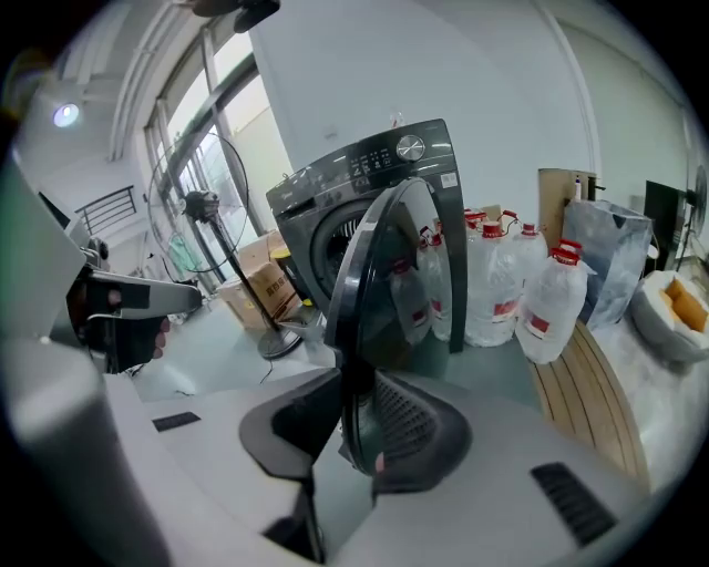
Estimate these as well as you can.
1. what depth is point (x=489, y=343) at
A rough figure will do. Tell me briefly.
Approximately 613 mm.
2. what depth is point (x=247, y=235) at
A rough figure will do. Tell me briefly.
Approximately 2043 mm.
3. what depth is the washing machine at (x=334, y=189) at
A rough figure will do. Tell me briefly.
Approximately 438 mm.
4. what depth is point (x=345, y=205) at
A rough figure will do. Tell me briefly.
Approximately 455 mm.
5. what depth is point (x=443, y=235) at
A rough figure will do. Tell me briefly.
Approximately 424 mm.
